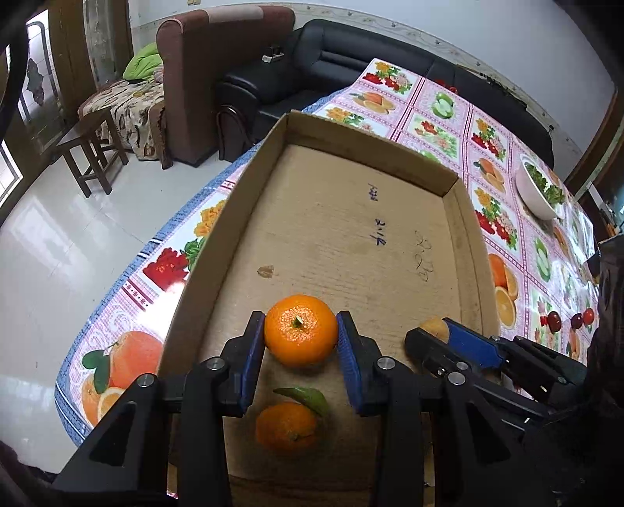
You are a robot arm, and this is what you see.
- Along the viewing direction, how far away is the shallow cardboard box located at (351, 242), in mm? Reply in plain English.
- Measured from the camera, the shallow cardboard box located at (351, 242) is 184 mm away.
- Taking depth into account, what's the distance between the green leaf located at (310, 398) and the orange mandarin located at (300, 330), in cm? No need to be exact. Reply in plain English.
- The green leaf located at (310, 398) and the orange mandarin located at (300, 330) sit about 6 cm from each other.
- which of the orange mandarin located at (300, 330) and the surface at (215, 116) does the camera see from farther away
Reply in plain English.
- Between the surface at (215, 116) and the orange mandarin located at (300, 330), the one that lies farther from the camera is the surface at (215, 116).
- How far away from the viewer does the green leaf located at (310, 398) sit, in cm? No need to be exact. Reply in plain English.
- The green leaf located at (310, 398) is at a depth of 12 cm.
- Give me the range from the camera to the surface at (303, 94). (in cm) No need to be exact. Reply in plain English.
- The surface at (303, 94) has a depth from the camera of 114 cm.
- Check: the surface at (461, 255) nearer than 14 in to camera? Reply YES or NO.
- YES
